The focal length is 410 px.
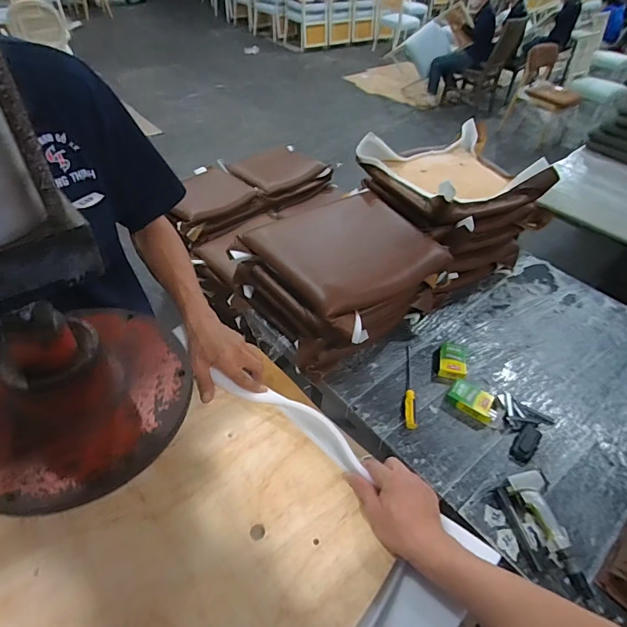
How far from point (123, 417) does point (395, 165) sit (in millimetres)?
1373

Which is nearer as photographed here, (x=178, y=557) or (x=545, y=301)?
(x=178, y=557)

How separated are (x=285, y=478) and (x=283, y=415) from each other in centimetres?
10.3

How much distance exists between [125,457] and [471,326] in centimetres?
127.4

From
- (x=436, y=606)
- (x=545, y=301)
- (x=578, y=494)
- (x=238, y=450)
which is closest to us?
(x=436, y=606)

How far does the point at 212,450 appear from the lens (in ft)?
1.94

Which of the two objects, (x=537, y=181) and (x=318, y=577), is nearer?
(x=318, y=577)

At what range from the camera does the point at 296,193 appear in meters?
2.43

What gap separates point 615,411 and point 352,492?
38.02 inches

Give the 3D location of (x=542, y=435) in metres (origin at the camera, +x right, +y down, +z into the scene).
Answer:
(0.603, 0.321, 1.081)

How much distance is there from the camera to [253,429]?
24.63 inches

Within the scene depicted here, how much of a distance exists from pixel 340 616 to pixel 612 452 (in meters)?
0.93

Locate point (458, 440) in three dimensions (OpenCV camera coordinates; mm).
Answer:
(375, 328, 1060)

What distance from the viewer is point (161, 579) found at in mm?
470

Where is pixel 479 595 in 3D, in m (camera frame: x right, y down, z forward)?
(0.175, 0.297, 0.432)

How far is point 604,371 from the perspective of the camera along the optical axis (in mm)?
1222

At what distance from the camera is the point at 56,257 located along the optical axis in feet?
0.56

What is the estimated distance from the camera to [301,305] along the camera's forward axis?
110.2 cm

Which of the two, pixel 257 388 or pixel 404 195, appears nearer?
pixel 257 388

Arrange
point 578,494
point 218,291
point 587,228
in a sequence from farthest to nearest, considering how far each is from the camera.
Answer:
point 587,228
point 218,291
point 578,494

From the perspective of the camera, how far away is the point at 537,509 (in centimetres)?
92.4

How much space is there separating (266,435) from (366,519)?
18.5 cm

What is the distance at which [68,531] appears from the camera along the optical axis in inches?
19.92
